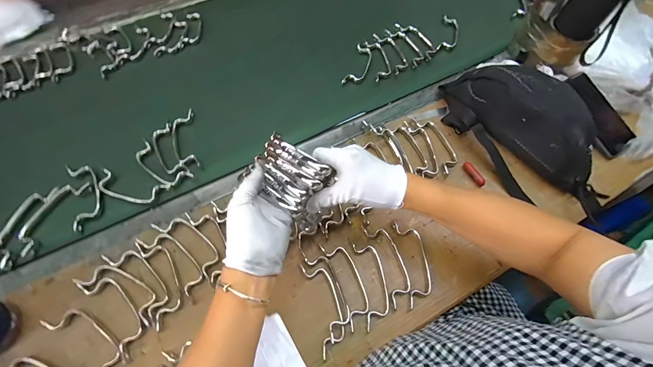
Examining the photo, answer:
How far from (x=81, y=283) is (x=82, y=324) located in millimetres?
54

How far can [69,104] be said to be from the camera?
23.87 inches

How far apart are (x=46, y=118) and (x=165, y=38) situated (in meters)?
0.286

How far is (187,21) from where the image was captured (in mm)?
688

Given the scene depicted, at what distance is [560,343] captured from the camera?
234mm

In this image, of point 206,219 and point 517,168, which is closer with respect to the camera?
point 206,219

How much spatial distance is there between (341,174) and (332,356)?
24.5 centimetres

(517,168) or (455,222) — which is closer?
(455,222)

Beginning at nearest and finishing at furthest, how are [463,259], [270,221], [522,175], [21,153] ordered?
[270,221]
[463,259]
[522,175]
[21,153]

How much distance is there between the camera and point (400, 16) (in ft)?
2.389

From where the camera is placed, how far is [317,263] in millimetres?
443

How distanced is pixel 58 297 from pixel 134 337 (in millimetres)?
123

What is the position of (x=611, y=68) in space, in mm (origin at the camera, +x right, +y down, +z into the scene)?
(543, -218, 571)

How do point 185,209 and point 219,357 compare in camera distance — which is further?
point 185,209

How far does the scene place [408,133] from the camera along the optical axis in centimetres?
55.1

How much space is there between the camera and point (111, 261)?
430 mm

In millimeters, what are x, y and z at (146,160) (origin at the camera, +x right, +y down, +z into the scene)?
(-310, -39, 516)

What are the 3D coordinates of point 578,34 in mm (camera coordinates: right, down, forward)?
(489, -288, 582)

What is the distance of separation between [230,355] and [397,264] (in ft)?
0.871

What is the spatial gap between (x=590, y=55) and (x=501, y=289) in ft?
1.590

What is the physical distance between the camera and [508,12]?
2.402ft

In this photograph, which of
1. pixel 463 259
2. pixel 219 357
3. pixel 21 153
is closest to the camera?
pixel 219 357

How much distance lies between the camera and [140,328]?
0.397m
